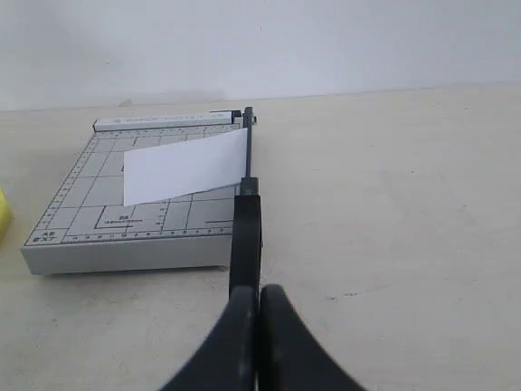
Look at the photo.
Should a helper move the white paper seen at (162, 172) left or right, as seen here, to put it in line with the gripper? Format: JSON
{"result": "right"}
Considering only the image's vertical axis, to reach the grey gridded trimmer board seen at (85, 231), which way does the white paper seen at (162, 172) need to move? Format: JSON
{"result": "down"}
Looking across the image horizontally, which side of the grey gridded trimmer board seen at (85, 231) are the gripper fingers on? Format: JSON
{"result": "right"}
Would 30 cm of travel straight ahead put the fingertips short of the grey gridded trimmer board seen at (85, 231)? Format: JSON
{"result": false}
